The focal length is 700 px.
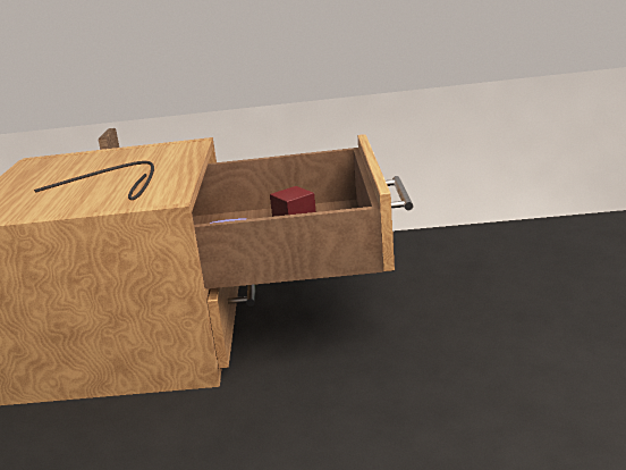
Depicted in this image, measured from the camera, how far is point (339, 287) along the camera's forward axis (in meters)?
1.054

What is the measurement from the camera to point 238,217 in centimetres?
101.1

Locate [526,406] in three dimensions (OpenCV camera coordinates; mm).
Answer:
(227, 183, 763)

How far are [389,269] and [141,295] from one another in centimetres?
28.5

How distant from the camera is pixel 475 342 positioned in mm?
887

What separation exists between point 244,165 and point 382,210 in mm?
293

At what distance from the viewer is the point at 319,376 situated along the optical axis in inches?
33.31

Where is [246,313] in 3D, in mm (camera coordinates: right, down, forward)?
(-95, 113, 1005)

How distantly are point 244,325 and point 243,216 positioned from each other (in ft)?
0.518

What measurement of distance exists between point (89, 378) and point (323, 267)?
1.032 ft

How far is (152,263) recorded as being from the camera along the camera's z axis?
776mm

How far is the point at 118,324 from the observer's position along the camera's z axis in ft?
2.638

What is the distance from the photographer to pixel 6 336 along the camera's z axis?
2.641ft

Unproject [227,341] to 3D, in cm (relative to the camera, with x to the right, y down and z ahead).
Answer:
(-10.7, 13.2, 86.8)

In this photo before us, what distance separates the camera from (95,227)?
757 millimetres

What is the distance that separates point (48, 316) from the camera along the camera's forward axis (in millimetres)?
797
